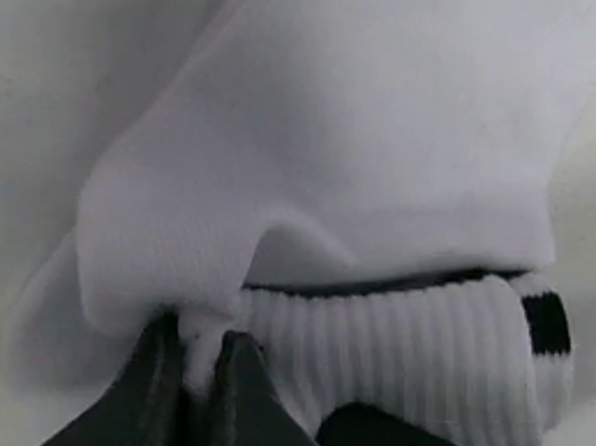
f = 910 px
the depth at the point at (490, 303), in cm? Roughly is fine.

16

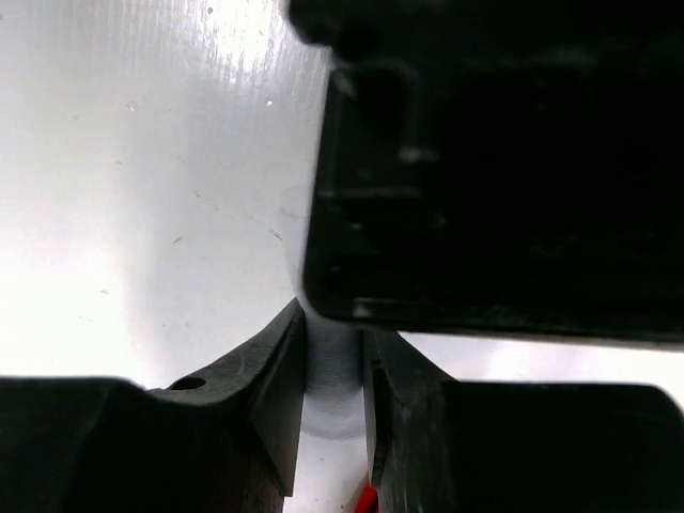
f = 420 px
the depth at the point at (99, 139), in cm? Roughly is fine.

15

